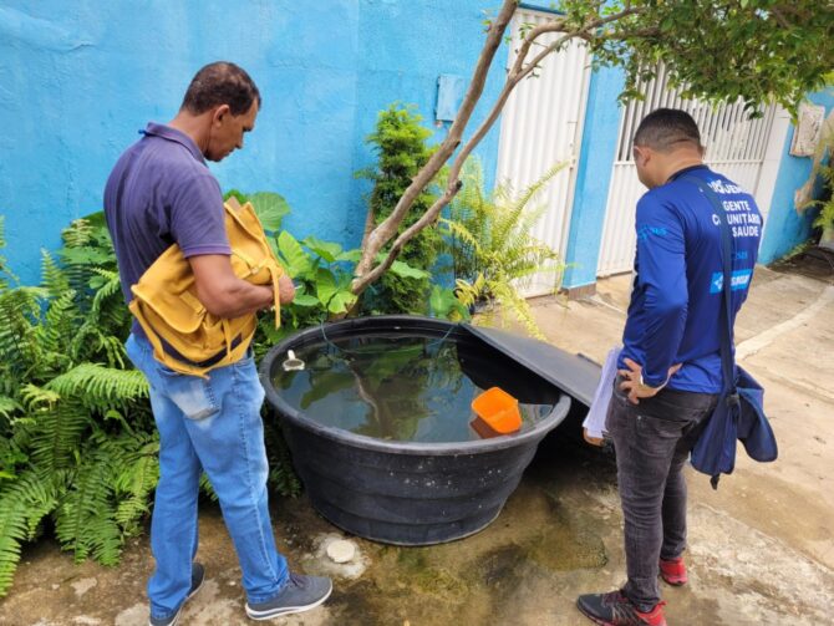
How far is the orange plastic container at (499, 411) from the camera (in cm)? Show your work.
Edges: (472, 411), (520, 411)
True size ≈ 23.2 cm
Apparent size = 520 - 472 = 48 px
Focal length ≈ 640 px
Depth = focal length * true size / apparent size = 640 * 23.2 / 48 = 309.3 cm
